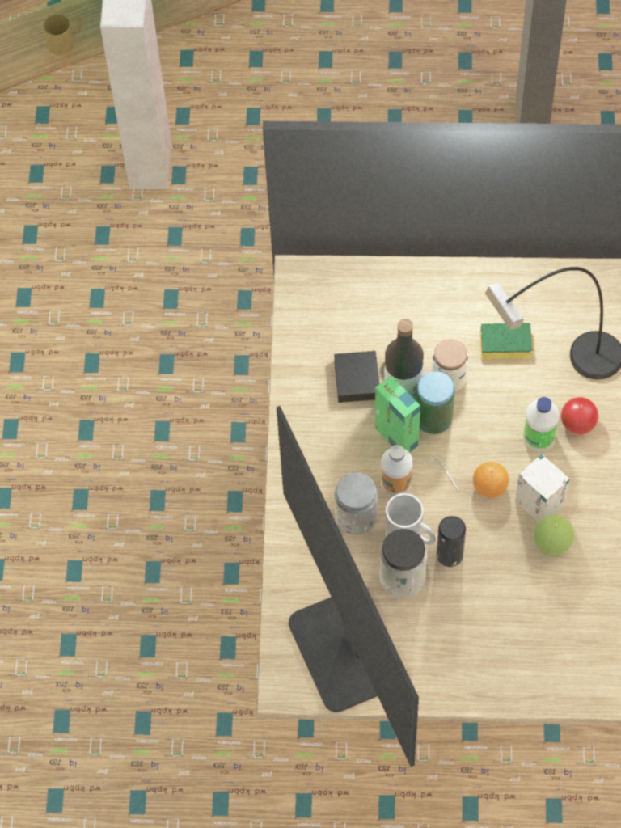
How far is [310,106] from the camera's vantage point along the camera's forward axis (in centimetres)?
576.6

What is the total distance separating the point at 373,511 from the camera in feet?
13.603

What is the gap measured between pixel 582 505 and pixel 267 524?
625 mm

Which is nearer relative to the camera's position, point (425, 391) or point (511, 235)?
point (425, 391)

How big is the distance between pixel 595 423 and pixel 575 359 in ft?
0.538

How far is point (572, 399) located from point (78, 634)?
1.460 meters

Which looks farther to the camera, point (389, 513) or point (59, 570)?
point (59, 570)

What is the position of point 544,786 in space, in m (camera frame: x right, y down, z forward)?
(0.536, 0.853, 4.892)

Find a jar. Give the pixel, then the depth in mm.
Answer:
(435,402), 4186 mm

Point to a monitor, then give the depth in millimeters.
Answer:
[344,618], 3949 millimeters

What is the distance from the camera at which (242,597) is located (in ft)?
16.799

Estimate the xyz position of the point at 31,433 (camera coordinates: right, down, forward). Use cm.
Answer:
(-69.8, 4.9, 533.5)

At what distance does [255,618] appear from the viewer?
5.095m

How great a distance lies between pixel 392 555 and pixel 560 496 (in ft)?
1.222

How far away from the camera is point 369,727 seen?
4966mm

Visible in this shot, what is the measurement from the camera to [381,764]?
4.924m

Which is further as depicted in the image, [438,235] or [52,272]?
[52,272]

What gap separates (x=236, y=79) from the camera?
581.2cm

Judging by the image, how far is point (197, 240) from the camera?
5.581m
